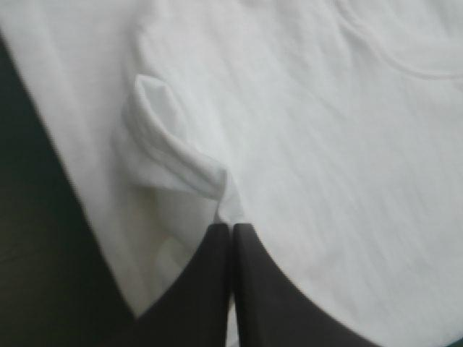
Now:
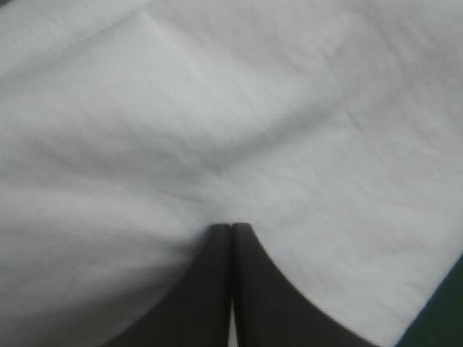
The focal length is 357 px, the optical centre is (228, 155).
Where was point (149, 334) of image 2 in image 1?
on the gripper
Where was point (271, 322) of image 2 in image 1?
on the gripper
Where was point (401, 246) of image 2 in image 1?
out of view
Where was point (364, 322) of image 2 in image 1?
out of view
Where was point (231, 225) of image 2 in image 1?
on the gripper
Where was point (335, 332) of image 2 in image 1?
on the gripper
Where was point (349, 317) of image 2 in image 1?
out of view
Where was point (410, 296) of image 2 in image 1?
out of view
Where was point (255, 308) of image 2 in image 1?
on the gripper
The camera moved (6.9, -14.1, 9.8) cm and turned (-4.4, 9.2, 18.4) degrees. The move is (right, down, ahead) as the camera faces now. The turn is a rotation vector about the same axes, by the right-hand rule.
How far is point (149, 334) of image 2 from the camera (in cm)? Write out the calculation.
Same point in image 1: it moves with the camera, so can't triangulate
Estimated depth: about 6.2 cm
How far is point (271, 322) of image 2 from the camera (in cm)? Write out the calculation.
Same point in image 1: it moves with the camera, so can't triangulate
Estimated depth: about 6.5 cm
